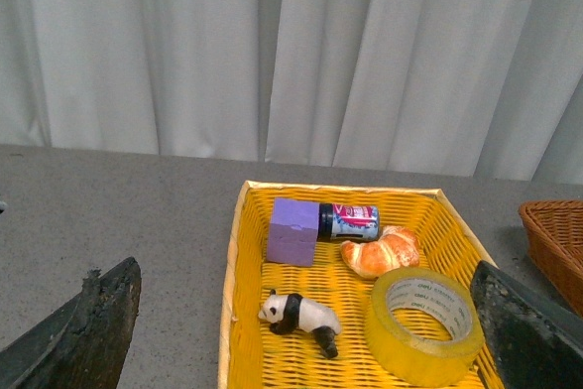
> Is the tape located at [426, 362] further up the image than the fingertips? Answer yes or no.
no
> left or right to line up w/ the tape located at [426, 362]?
right
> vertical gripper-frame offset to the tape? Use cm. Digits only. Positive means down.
23.3
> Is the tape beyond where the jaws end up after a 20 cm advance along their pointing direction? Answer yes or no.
no
